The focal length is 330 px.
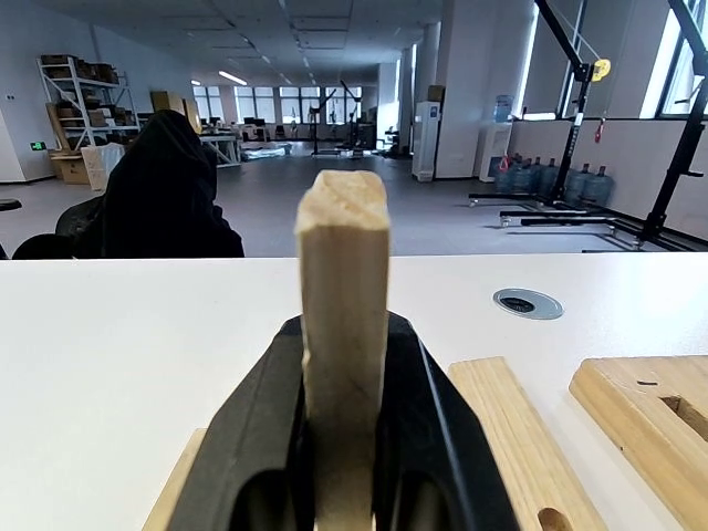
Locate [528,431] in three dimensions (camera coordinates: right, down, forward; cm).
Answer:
(7.6, 6.2, 14.6)

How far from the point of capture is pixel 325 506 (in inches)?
2.63

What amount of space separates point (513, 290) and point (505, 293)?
0.50 inches

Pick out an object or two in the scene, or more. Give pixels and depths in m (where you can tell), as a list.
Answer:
- wooden stick [342,253]
- tilted crossbar [342,277]: 0.049 m

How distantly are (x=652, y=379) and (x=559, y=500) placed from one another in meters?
0.10

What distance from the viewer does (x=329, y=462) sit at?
0.200ft

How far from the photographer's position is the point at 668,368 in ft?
0.57

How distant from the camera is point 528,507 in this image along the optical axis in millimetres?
120

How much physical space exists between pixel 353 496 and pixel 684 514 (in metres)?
0.15

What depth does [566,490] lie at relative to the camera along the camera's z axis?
12.5cm

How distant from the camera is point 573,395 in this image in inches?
7.29

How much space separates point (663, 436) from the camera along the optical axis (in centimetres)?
14.4

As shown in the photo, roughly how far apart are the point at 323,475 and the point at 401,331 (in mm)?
31

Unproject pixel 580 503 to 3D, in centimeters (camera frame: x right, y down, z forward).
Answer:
(8.2, 7.7, 12.1)

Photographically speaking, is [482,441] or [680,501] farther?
[680,501]

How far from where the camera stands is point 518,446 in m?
0.14
